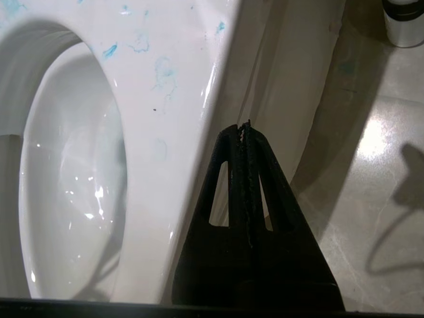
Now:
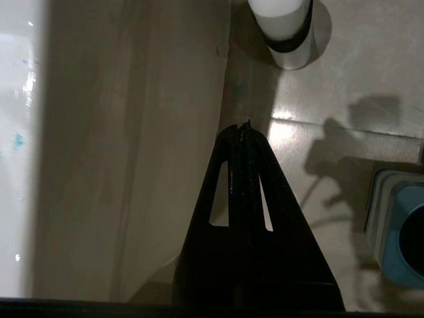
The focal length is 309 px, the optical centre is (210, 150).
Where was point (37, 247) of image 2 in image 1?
[214, 108]
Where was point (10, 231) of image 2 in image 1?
[201, 92]
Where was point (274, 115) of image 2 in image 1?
[381, 92]
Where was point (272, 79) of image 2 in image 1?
[382, 56]
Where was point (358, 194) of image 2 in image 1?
out of view
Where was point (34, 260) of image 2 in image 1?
[211, 118]
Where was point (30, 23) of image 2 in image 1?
out of view
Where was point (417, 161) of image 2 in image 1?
out of view
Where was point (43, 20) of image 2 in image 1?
out of view
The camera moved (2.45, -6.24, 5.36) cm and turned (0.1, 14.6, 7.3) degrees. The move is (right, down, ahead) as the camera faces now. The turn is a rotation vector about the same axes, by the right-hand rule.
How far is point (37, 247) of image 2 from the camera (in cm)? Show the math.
Same point in image 1: (214, 108)
Lens distortion: small
Corrected for the turn = (214, 108) rotated by (-0.1, -14.6, -7.3) degrees = (128, 112)
Parallax in y = 112 - 247 = -135 px
Pixels from centre = 112 - 150 = -38 px
Depth = (focal length * move down - pixels from centre * move ahead) / parallax = (309 * (-6.24) - (-38) * 5.36) / (-135) = (-1928.16 - (-203.68)) / (-135) = -1724.48 / (-135) = 12.8 cm
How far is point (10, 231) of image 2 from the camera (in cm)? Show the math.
Same point in image 1: (201, 92)
Lens distortion: small
Corrected for the turn = (201, 92) rotated by (-0.1, -14.6, -7.3) degrees = (112, 97)
Parallax in y = 97 - 231 = -134 px
Pixels from centre = 97 - 150 = -53 px
Depth = (focal length * move down - pixels from centre * move ahead) / parallax = (309 * (-6.24) - (-53) * 5.36) / (-134) = (-1928.16 - (-284.08)) / (-134) = -1644.08 / (-134) = 12.3 cm
